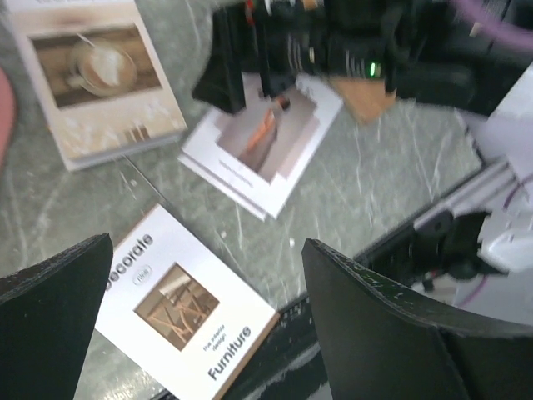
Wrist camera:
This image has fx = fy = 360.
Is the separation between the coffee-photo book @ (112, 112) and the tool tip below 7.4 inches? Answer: no
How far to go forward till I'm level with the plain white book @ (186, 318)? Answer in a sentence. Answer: Along the gripper's pointing direction, the plain white book @ (186, 318) lies ahead of the fingertips by 3.3 inches.
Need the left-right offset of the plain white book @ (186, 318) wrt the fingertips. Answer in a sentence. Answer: The sideways correction needed to align the end effector with the plain white book @ (186, 318) is 1.4 inches left.
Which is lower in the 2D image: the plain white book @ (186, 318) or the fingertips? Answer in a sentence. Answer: The plain white book @ (186, 318) is lower in the 2D image.
